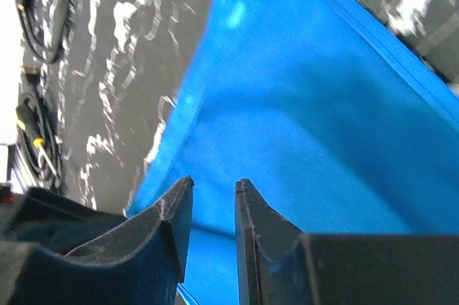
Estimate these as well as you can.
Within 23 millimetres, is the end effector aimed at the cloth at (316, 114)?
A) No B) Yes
A
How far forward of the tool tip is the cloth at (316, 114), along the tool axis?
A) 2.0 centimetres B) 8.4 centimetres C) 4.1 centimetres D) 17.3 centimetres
C
